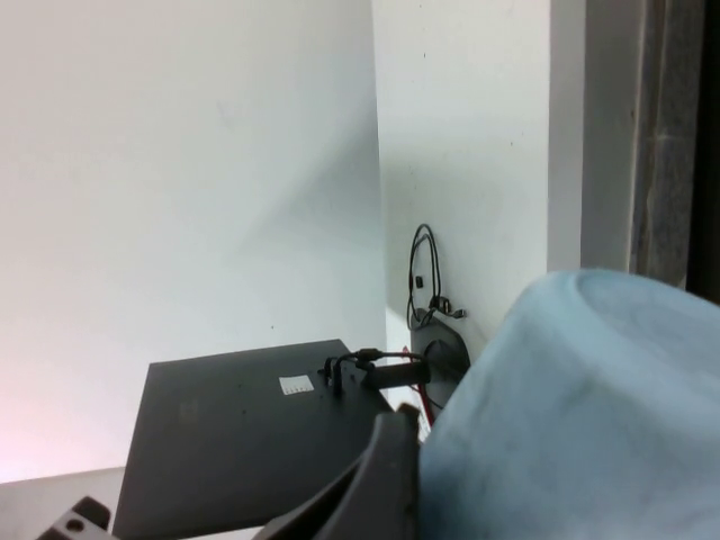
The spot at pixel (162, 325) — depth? 1.36 meters
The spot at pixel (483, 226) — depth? 0.75 meters
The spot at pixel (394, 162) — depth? 1.08 meters
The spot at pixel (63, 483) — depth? 1.49 meters
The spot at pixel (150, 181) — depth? 1.27 meters
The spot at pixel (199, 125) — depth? 1.26 meters
